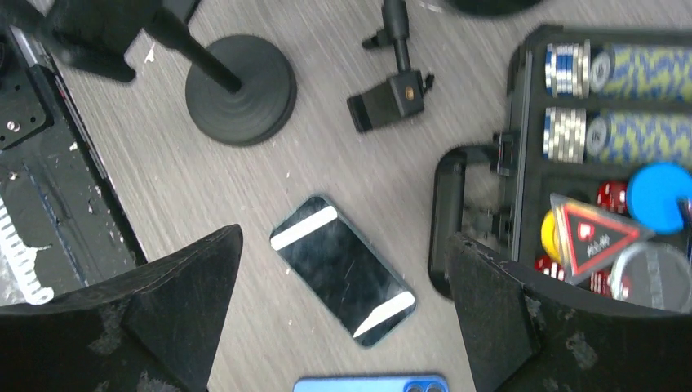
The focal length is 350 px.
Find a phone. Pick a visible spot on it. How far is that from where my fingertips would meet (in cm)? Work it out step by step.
Where the fingertips would meet: at (340, 237), depth ~ 14.9 cm
Phone: at (366, 294), depth ~ 33.3 cm
Forward = object depth - fingertip depth = 33.3 - 14.9 = 18.4 cm
Right of the fingertips ~ 2.1 cm
Down from the fingertips ~ 7.5 cm
Distance = sqrt(forward**2 + right**2 + down**2) = sqrt(18.4**2 + 2.1**2 + 7.5**2) = 20.0 cm
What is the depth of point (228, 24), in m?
0.36
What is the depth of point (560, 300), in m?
0.07
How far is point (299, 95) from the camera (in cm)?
35.3
